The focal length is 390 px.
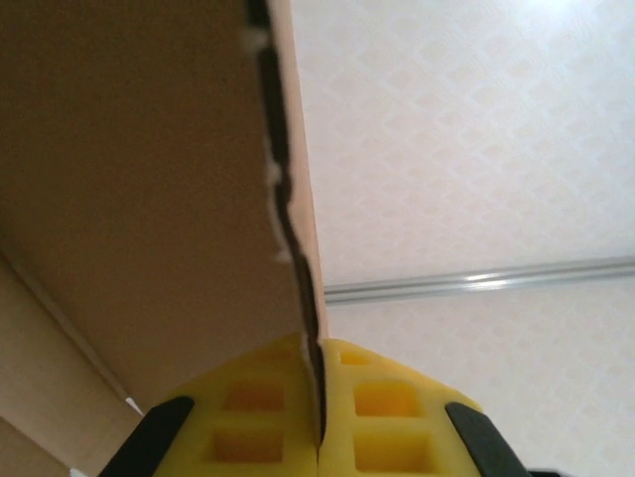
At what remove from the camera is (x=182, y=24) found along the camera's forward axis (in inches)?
2.63

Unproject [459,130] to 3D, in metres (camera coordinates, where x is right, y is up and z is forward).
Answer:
(0.199, 0.146, 0.535)

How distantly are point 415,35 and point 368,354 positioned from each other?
438mm

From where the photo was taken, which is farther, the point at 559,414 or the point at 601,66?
the point at 559,414

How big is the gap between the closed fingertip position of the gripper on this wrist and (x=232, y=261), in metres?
0.033

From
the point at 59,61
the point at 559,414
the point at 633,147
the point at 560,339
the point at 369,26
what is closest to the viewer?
the point at 59,61

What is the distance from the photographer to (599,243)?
76.8cm

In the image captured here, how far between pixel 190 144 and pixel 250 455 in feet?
0.197

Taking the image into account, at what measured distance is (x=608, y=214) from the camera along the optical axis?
2.269 ft

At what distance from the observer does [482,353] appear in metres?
0.772

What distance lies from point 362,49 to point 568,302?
69.7cm

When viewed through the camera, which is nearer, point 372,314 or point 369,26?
point 369,26

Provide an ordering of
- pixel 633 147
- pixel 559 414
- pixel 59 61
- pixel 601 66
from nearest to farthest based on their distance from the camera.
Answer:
pixel 59 61
pixel 601 66
pixel 633 147
pixel 559 414

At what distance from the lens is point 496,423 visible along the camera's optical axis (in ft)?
2.276

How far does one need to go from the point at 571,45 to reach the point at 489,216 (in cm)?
30.6

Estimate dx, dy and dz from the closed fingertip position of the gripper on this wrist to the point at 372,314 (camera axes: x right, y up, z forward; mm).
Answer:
(123, -140, 757)

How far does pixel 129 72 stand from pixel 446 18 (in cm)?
43.5

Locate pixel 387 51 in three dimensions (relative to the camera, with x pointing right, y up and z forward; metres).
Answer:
(0.082, 0.212, 0.442)

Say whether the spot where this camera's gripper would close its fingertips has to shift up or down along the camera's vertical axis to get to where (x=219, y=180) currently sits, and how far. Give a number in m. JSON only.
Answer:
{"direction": "up", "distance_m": 0.042}

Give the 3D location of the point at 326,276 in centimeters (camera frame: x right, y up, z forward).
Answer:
(2.3, -8.6, 84.1)

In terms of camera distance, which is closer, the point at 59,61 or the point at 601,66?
the point at 59,61

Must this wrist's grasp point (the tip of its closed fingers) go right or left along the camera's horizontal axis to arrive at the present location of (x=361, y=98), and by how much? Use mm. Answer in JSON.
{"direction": "right", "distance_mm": 57}

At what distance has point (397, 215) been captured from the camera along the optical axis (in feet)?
2.230

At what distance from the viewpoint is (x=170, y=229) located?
0.322 ft

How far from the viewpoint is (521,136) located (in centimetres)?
54.5

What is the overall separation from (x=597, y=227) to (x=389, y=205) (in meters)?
0.411

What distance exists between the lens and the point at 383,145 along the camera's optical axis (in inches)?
21.77
